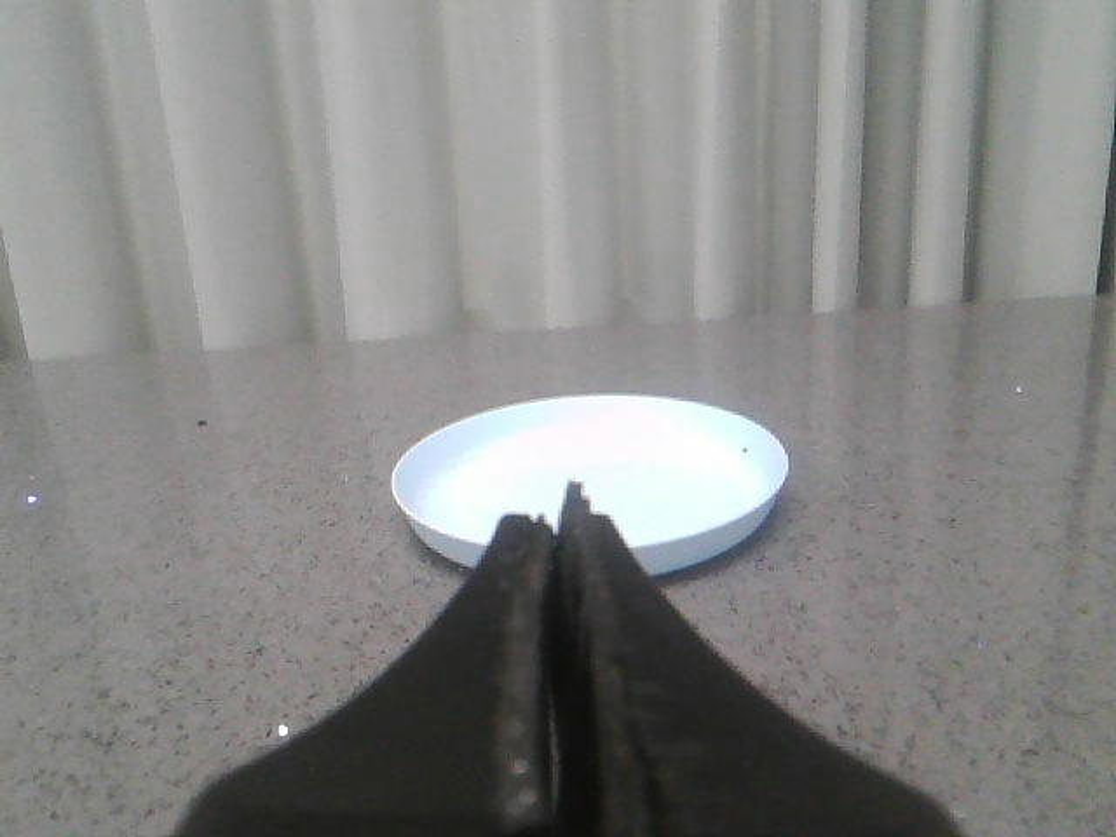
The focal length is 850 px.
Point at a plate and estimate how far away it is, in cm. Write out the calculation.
Location: (687, 475)
Opposite edges: (393, 474), (778, 489)
Size in pixels = √((778 - 393)² + (489 - 474)²) = 385 px
Physical size ≈ 17.8 cm
Distance = focal length · physical size / size in pixels = 850 · 17.8 / 385 = 39.3 cm
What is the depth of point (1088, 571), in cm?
32.1
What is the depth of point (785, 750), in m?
0.066
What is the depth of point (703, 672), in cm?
7.9
